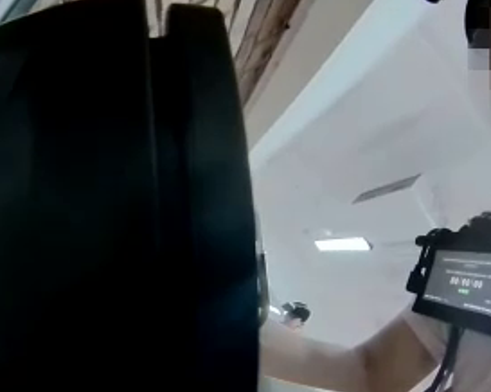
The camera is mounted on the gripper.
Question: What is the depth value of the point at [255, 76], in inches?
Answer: 35.0

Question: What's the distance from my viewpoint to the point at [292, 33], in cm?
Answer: 67.8

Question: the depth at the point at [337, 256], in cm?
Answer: 405.4

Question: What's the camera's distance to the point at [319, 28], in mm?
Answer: 606

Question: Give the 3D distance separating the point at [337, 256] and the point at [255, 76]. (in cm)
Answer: 362.1

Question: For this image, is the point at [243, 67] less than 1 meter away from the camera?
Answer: yes

